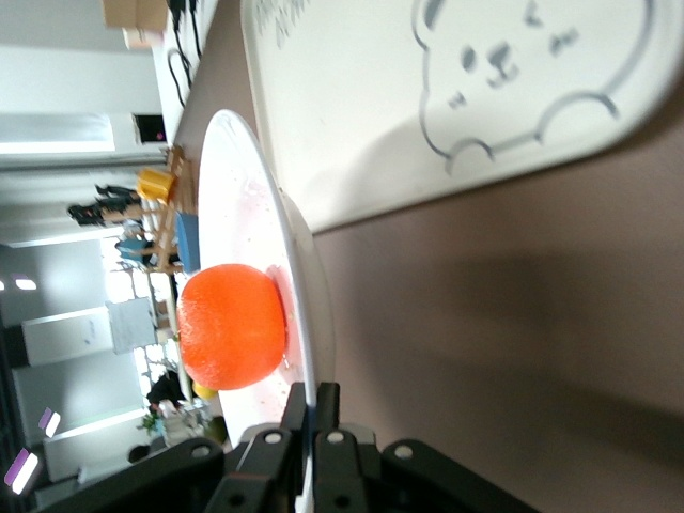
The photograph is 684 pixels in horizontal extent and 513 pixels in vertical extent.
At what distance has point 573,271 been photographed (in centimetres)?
16.9

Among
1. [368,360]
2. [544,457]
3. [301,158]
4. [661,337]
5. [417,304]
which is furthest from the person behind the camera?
[301,158]

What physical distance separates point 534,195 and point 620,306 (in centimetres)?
5.6

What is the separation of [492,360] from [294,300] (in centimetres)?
12.6

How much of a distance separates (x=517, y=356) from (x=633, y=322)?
0.197ft

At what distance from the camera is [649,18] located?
0.13 meters

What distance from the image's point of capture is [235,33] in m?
0.52

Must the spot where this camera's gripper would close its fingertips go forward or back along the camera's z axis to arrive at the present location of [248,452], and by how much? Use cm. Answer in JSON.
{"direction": "back", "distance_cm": 5.2}

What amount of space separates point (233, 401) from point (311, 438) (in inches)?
6.69

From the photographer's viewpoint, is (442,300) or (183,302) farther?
(442,300)

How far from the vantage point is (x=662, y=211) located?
0.452 ft

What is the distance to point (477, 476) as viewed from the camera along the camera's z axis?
3.96 inches

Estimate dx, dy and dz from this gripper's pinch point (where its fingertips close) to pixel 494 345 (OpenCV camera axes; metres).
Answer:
(0.088, -0.014, 0.050)

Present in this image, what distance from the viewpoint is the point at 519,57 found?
17.3cm

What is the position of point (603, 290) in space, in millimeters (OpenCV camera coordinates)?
(100, 12, 159)

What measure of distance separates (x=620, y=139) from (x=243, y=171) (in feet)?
0.59

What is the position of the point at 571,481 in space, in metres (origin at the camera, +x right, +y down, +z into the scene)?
(0.102, 0.101, 0.184)

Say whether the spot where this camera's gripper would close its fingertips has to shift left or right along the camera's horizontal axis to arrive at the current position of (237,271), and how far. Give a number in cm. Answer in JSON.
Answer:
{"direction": "left", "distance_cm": 4.6}

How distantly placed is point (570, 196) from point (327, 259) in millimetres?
237

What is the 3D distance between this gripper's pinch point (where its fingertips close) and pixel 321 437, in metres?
0.05

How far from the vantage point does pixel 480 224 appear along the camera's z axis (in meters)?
0.21

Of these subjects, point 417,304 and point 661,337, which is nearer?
point 661,337

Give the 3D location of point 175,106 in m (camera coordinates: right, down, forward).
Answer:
(-0.419, -0.377, 1.019)

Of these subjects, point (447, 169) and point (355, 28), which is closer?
point (447, 169)

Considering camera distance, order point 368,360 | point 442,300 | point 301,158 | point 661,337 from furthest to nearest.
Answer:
point 301,158
point 368,360
point 442,300
point 661,337

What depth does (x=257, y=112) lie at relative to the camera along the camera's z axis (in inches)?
17.66

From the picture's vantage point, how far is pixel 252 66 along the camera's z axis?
1.466ft
